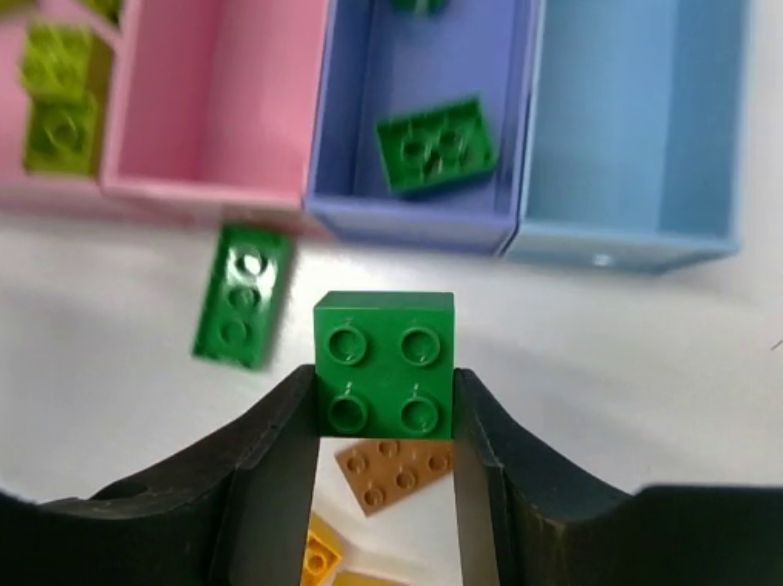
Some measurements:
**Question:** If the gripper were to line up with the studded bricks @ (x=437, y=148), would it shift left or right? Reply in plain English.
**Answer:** With respect to the fingers, the studded bricks @ (x=437, y=148) is located on the right.

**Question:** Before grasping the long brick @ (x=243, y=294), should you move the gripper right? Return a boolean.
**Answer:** False

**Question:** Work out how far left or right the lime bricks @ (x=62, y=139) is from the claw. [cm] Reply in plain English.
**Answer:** The lateral offset of the lime bricks @ (x=62, y=139) from the gripper fingertips is 15.0 centimeters to the left.

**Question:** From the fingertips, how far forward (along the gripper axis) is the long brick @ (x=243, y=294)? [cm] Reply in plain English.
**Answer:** In the pointing direction, the distance still to close between the jaws and the long brick @ (x=243, y=294) is 9.8 centimeters.

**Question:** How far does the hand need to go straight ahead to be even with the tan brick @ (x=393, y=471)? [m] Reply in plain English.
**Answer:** The axial distance from the jaws to the tan brick @ (x=393, y=471) is 0.032 meters.

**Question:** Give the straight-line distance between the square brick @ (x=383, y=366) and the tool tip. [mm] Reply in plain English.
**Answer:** The gap between the jaw tips and the square brick @ (x=383, y=366) is about 15 millimeters.

